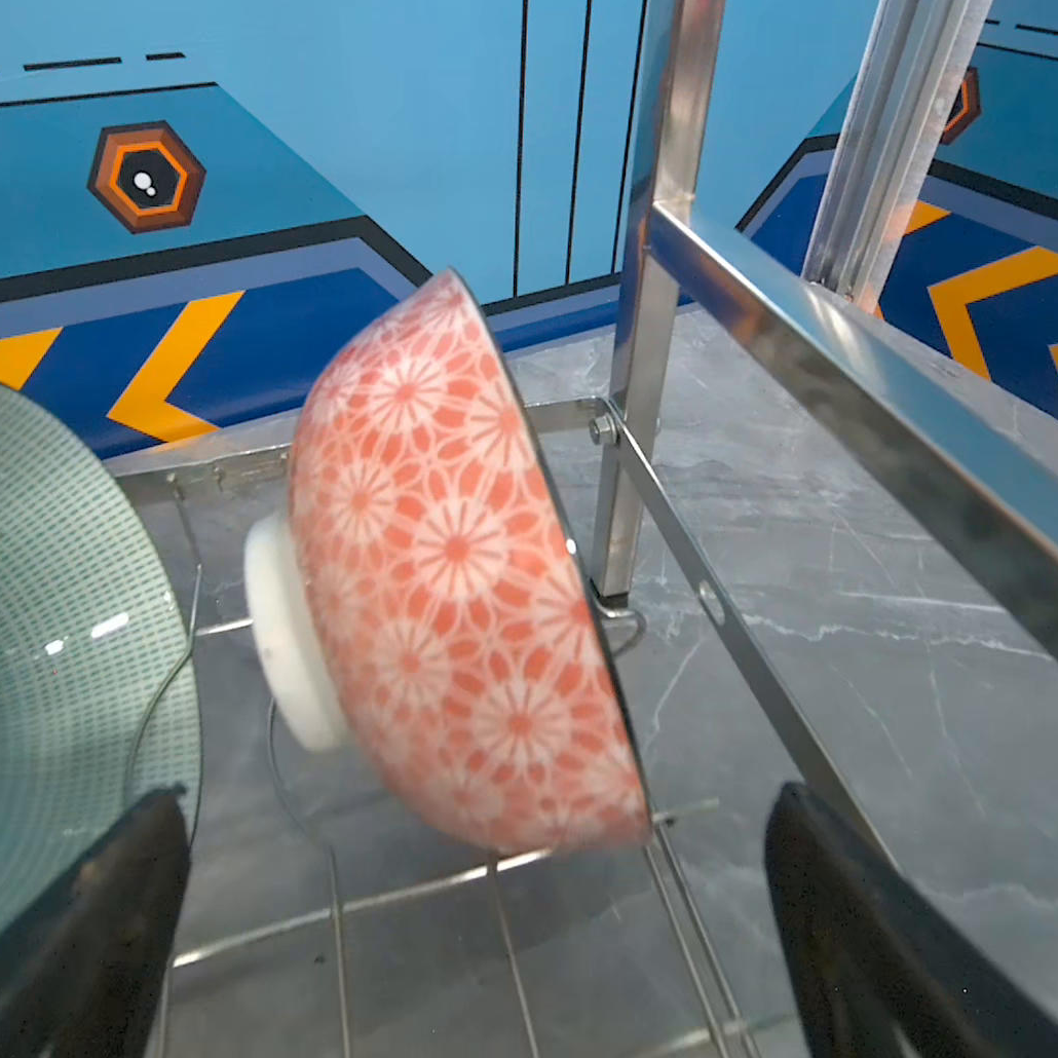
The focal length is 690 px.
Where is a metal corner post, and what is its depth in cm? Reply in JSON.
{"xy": [897, 93], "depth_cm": 44.5}
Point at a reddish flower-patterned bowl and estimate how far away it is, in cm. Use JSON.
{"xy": [431, 645], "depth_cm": 10.2}
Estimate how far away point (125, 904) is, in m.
0.075
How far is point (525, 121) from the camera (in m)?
0.372
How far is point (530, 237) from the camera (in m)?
0.411
